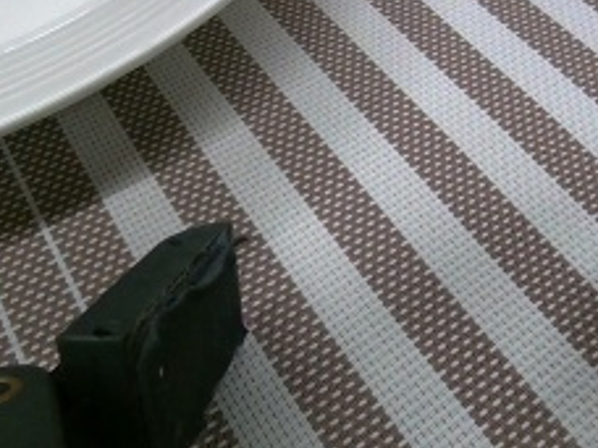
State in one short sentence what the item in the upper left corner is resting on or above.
The white plate-like item is over the striped woven mat.

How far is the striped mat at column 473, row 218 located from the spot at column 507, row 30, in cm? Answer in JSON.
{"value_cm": 5.6}

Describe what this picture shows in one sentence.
A close-up view shows a woven brown and light grey striped surface, with part of a white plate-like object at the upper left and a dark gripper finger at the lower left.

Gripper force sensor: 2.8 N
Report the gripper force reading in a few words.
2.8 N

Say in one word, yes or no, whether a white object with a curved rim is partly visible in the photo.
Yes

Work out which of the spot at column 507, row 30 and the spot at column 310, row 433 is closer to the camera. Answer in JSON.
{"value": "spot at column 310, row 433"}

